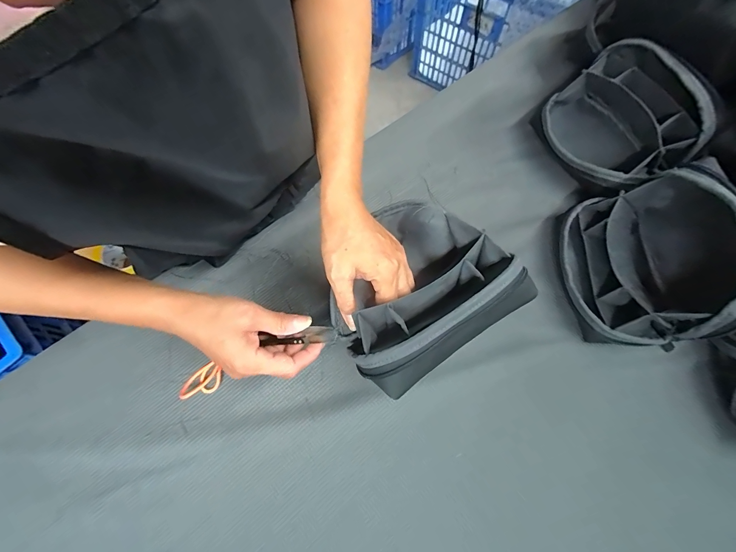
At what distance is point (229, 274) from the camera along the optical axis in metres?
0.379

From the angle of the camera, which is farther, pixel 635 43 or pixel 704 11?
pixel 635 43

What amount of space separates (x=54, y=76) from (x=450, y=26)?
1.914 m

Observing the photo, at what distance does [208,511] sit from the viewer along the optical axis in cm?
35.6

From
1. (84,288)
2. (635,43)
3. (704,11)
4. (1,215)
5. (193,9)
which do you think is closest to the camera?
(193,9)

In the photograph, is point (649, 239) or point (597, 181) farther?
point (597, 181)

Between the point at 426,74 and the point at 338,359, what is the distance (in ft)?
6.477

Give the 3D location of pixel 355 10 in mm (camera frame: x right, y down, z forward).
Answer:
(-10, -215, 252)

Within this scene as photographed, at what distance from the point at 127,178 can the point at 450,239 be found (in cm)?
25.8

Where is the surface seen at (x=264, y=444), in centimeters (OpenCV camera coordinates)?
(-14.0, 22.7, 41.9)

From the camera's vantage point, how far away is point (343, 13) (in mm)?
246

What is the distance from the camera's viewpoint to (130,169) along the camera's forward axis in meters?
0.171

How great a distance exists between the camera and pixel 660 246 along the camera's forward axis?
337 mm

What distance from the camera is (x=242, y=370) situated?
0.250 meters

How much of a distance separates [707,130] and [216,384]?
0.592 metres

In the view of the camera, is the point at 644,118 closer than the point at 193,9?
No

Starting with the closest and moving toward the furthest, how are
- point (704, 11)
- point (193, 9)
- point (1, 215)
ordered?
1. point (193, 9)
2. point (1, 215)
3. point (704, 11)

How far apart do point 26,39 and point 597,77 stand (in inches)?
21.04

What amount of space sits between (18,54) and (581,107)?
562 millimetres

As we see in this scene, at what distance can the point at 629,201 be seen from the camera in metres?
0.341

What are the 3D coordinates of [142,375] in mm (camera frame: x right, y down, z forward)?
(-247, 109, 340)

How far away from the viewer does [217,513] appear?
0.361 m

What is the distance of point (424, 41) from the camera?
5.515ft
